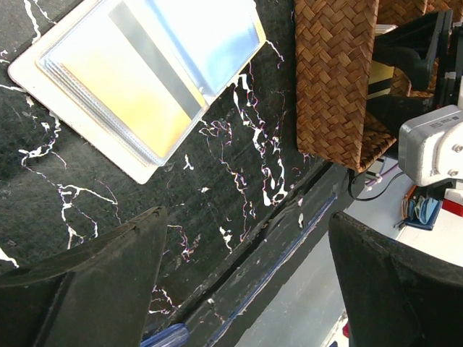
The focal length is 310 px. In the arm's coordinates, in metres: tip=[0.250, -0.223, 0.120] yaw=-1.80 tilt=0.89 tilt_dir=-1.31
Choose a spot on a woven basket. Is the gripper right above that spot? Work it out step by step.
Woven basket: at (343, 135)
Spot straight below the gripper: (136, 153)
Gap right in the picture ~ 0.184 m
Gap up in the picture ~ -0.024 m (as if seen from straight overhead; perspective puts the point's pixel above the landing spot)
Picture right, in the arm's axes = (cos(yaw), sin(yaw)) = (cos(-1.80), sin(-1.80)) = (-0.227, -0.974)
Picture up, in the arm's axes = (-sin(yaw), cos(yaw)) = (0.974, -0.227)
Move = gap right * picture right + gap up * picture up = 0.184 * (-0.227, -0.974) + (-0.024) * (0.974, -0.227) = (-0.065, -0.174) m
Target = tip + move = (0.250, -0.223) + (-0.065, -0.174) = (0.185, -0.397) m
Length of the move = sqrt((-0.065)**2 + (-0.174)**2) = 0.186 m
Lined up (within 0.02 m)? 0.186 >= 0.02, so no
